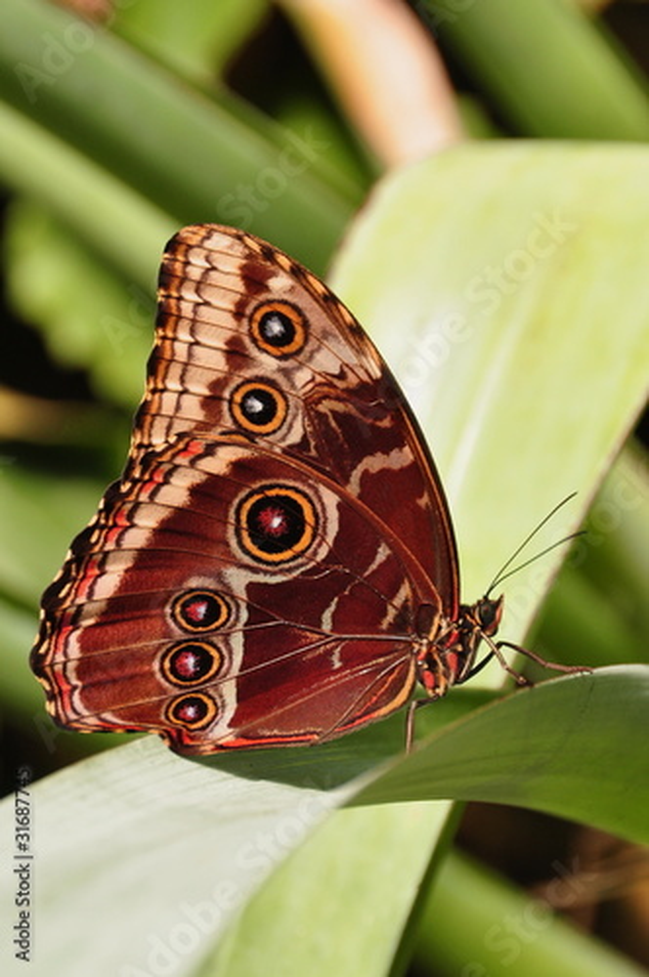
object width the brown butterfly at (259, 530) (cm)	7.3
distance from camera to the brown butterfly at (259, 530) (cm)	25.6
